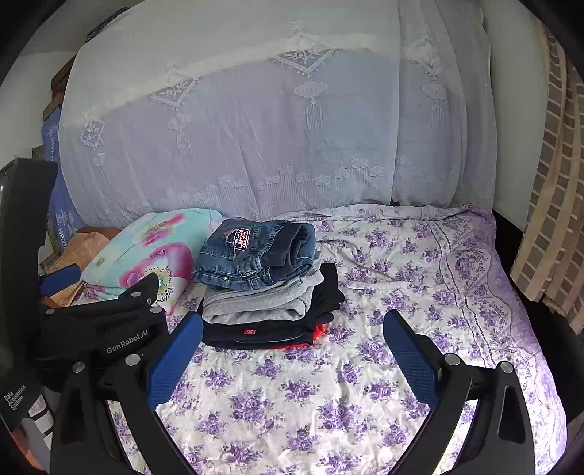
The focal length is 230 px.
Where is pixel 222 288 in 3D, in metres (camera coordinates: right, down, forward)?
(-0.139, 0.076, 0.419)

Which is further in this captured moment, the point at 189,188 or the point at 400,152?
the point at 189,188

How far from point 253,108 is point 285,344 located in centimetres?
65.8

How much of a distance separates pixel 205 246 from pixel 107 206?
80.7cm

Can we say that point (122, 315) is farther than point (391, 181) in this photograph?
No

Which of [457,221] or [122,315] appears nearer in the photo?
[122,315]

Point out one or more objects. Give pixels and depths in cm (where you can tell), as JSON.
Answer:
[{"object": "black garment", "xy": [255, 333], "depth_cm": 42.2}, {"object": "flowered bedsheet", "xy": [328, 394], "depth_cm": 35.1}, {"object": "brick-pattern curtain", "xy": [550, 204]}, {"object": "folded turquoise flowered quilt", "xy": [145, 249], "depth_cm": 59.1}]

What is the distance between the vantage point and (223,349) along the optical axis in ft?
1.463

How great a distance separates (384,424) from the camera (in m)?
0.282

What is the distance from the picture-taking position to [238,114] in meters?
0.601

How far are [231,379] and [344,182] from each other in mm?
595

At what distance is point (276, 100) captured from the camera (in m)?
0.566

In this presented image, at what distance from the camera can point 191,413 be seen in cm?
31.1

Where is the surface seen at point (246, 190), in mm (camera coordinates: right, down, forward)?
(-162, -199, 741)

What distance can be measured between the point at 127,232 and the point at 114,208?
0.256 m

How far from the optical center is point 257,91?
55.6cm

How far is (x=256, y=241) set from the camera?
42.2 cm

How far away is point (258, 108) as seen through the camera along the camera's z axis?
0.586 meters
